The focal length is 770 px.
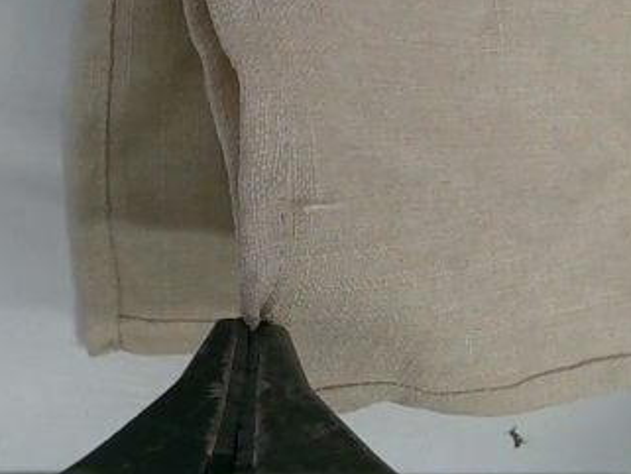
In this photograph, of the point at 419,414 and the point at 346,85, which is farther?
the point at 419,414

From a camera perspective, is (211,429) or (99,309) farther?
(99,309)

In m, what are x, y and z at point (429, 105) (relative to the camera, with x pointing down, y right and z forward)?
(-0.036, 0.031, 0.211)

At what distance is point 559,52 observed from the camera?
0.723 feet

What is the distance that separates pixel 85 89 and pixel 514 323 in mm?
156

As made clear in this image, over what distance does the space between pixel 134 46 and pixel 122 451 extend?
123 mm

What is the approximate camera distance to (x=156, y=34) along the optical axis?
184 mm

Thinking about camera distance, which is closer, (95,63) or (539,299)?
(95,63)

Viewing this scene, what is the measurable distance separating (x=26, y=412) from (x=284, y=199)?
0.323 feet

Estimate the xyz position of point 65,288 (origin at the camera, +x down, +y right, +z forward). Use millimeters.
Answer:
(14, -68, 205)

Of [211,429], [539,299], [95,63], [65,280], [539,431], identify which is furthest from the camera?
[539,431]

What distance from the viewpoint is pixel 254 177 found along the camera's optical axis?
191mm

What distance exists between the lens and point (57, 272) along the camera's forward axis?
0.203 meters

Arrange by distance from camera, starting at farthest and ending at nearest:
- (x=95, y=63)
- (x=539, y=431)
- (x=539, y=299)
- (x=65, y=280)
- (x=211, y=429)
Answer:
1. (x=539, y=431)
2. (x=539, y=299)
3. (x=65, y=280)
4. (x=95, y=63)
5. (x=211, y=429)

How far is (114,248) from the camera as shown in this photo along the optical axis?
0.204m

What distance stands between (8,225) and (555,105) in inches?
6.12

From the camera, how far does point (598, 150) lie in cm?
23.9

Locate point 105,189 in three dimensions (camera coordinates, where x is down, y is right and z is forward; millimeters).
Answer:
(-12, -54, 197)

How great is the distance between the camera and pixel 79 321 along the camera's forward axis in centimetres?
21.1

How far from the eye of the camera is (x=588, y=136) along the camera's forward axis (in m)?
0.236

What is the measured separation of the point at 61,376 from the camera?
0.217 meters

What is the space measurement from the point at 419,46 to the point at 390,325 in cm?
8.2

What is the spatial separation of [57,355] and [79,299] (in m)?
0.018
